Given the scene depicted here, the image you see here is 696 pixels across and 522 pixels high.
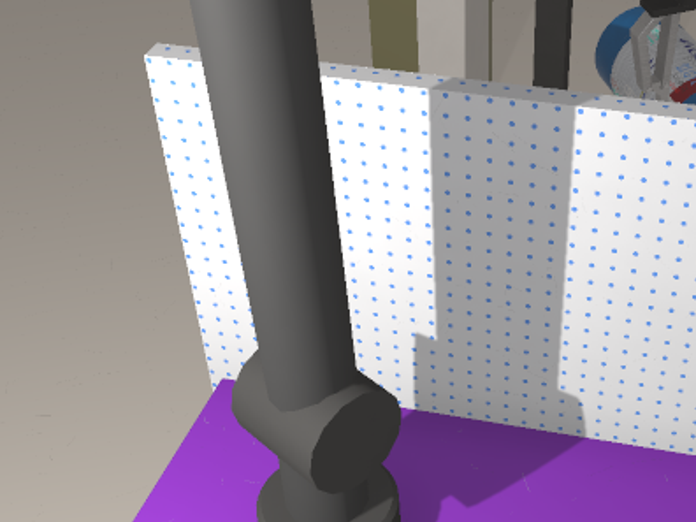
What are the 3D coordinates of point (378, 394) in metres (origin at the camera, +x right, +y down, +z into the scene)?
(0.019, 0.086, 0.714)

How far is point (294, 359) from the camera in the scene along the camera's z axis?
681 millimetres

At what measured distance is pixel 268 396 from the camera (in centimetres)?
72.6

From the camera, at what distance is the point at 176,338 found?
2.04 meters

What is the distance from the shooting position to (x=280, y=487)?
80.8cm

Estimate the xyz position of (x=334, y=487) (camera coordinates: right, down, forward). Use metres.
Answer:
(-0.009, 0.148, 0.725)

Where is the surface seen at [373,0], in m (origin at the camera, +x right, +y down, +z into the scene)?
(0.064, -0.612, 2.688)

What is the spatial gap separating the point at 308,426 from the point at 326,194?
0.16 m

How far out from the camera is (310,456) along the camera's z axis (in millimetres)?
697

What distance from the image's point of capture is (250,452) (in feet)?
2.92

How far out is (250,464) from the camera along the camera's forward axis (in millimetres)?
878

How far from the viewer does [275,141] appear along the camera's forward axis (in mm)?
591

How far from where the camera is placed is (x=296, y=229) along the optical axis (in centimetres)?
62.5
